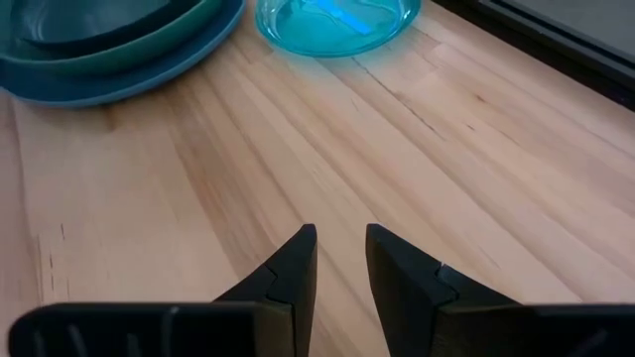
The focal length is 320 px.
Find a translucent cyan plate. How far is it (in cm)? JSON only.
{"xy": [318, 28], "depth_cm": 30.6}
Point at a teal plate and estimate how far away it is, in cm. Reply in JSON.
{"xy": [45, 88], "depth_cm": 28.1}
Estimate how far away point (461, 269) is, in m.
0.179
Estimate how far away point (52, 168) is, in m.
0.254
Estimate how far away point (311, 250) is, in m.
0.086
